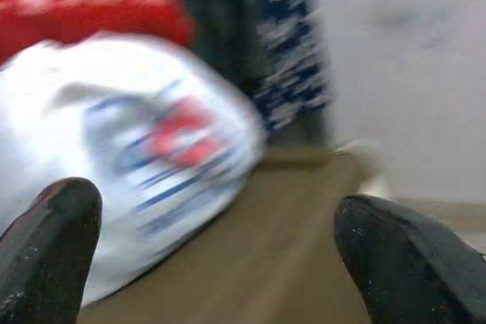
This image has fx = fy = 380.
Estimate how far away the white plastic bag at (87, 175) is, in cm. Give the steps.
Actual size ≈ 21.4 cm
Opposite edges: (10, 61), (150, 266)
Size in pixels = √((150 − 10)² + (266 − 61)²) = 248 px
Depth = focal length × actual size / size in pixels = 380 × 21.4 / 248 = 32.8 cm
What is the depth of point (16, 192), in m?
0.273
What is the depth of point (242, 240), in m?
0.328
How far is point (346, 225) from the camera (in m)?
0.097
